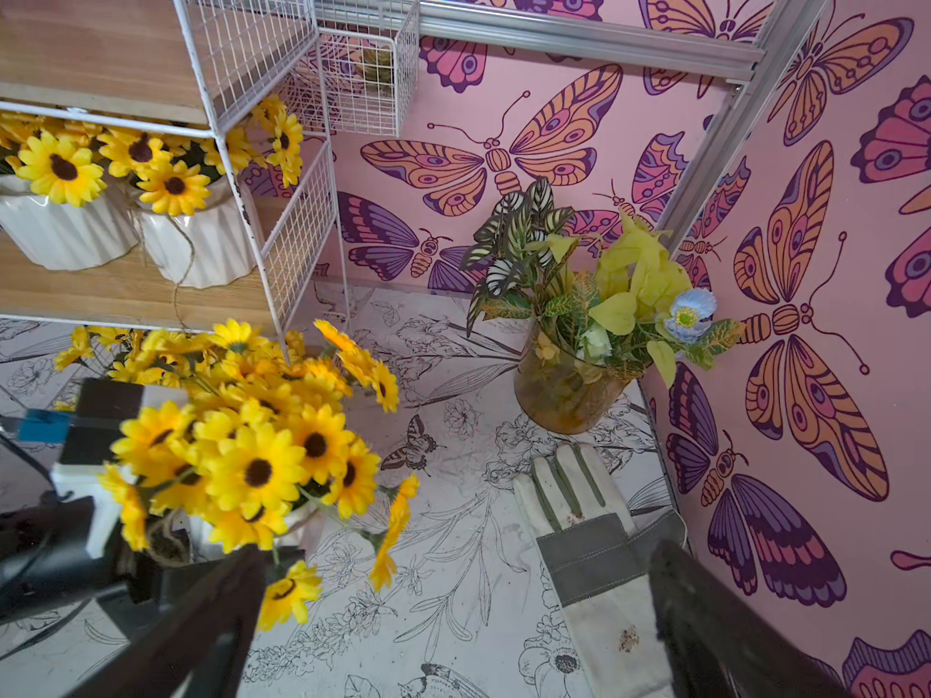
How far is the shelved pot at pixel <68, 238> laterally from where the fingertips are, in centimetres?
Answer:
32.7 centimetres to the left.
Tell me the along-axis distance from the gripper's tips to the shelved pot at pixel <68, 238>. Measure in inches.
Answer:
10.4 inches.
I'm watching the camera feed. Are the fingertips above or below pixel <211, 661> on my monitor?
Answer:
Above.
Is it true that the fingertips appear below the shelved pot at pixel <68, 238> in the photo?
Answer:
Yes.
